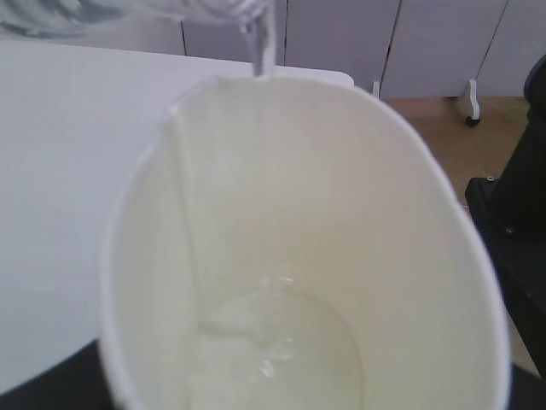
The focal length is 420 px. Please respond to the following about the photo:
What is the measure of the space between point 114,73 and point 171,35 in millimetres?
783

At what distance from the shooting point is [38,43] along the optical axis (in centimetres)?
69.0

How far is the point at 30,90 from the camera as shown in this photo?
23.36 inches

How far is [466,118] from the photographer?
183.1 centimetres

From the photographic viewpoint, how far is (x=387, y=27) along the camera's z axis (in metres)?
1.54

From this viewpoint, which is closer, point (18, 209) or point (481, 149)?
point (18, 209)

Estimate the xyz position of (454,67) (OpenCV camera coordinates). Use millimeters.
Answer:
(740, -503, 1732)

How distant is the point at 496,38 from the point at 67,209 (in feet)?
5.72

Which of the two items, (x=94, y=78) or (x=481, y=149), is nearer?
(x=94, y=78)

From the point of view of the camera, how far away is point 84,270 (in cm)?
38.8

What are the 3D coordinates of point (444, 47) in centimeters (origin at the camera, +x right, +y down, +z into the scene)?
(66.4, -55.9, 164.8)

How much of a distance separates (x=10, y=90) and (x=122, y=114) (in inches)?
6.77

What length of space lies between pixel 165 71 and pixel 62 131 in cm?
18.4

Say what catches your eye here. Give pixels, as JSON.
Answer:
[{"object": "stream", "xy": [259, 47]}]

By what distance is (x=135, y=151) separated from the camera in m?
0.51

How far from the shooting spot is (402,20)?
153.4 centimetres

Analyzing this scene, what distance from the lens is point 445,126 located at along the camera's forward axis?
179.5cm
